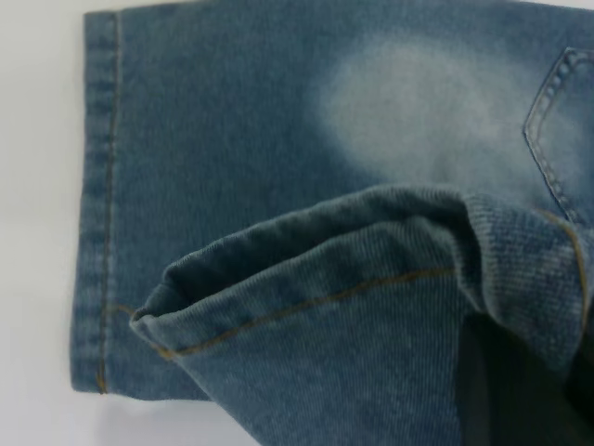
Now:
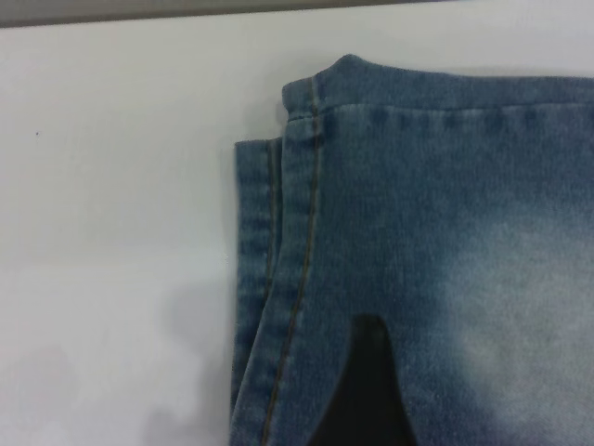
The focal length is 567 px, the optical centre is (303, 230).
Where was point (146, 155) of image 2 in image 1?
out of view
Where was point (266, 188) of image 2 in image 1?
[111, 53]
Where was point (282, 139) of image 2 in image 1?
[128, 10]
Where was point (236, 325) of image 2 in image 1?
[80, 176]
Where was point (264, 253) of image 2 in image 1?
[108, 112]
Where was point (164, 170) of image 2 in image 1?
[14, 35]
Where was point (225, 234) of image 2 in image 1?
[73, 96]
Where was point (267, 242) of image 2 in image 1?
[111, 103]
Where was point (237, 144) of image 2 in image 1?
[86, 14]
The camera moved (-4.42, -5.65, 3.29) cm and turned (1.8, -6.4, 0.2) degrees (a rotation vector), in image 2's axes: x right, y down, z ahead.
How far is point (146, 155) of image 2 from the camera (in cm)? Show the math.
In image 1: out of view, so can't triangulate
Estimated depth ≈ 25.7 cm
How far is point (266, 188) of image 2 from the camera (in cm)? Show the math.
In image 1: (111, 53)
Lens distortion: small
Corrected for the turn = (111, 53) rotated by (-1.8, 6.4, -0.2) degrees = (180, 78)
Parallax in y = 78 - 188 = -110 px
Pixels from centre = 78 - 230 = -152 px
Depth = (focal length * move down - pixels from centre * move ahead) / parallax = (567 * (-5.65) - (-152) * 3.29) / (-110) = (-3203.55 - (-500.08)) / (-110) = -2703.47 / (-110) = 24.6 cm
